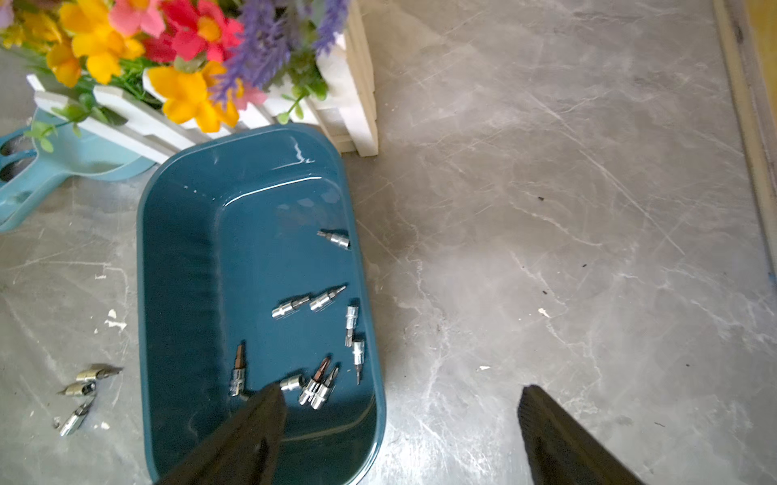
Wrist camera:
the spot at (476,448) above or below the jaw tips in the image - below
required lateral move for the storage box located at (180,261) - left
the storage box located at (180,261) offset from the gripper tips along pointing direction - 0.137 metres
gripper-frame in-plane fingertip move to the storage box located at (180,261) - left by 0.187 metres, down by 0.029 metres
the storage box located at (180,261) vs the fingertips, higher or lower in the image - higher
